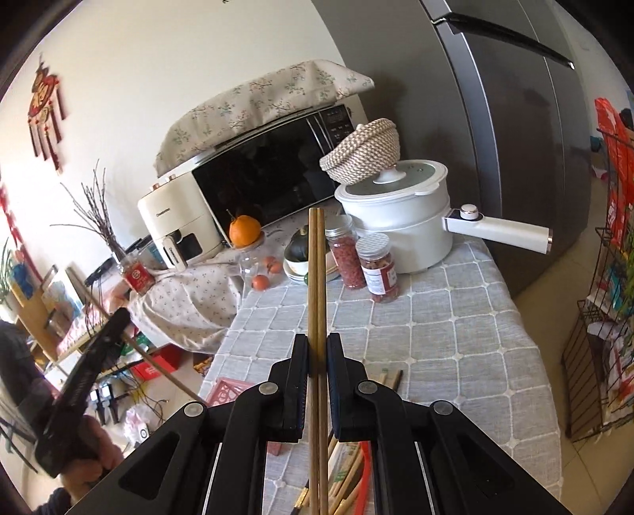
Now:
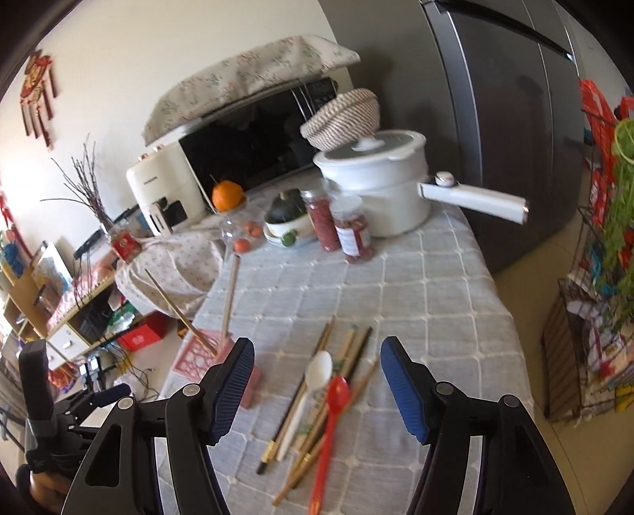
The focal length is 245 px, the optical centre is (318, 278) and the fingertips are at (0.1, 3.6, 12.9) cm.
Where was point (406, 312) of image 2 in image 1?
[437, 353]
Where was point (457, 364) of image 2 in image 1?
[489, 403]
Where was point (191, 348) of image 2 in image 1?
[220, 387]
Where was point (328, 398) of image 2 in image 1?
[363, 445]
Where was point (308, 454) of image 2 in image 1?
[343, 499]
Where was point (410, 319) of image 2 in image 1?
[441, 360]
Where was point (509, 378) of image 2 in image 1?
[538, 412]
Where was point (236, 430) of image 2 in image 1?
[267, 476]
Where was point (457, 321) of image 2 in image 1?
[486, 359]
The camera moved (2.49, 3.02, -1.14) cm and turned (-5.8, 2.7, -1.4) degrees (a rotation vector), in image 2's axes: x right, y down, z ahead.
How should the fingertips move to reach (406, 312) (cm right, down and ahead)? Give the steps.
In image 1: (437, 353)
Lens distortion: too large to triangulate
Estimated depth ≈ 34.5 cm
Right of the camera ≈ 13.1 cm
Down from the camera ≈ 5.1 cm
From the fingertips = (right, down, depth) − fingertips = (13.1, 5.1, 34.5) − (0.1, 3.6, 12.9) = (13.0, 1.5, 21.6) cm
Is that point where the fingertips would close? no
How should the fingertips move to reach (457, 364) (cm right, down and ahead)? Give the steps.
In image 1: (489, 403)
Lens distortion: too large to triangulate
Estimated depth ≈ 25.7 cm
Right of the camera ≈ 17.4 cm
Down from the camera ≈ 10.7 cm
From the fingertips = (right, down, depth) − fingertips = (17.4, 10.7, 25.7) − (0.1, 3.6, 12.9) = (17.3, 7.1, 12.8) cm
Is that point where the fingertips would close? no
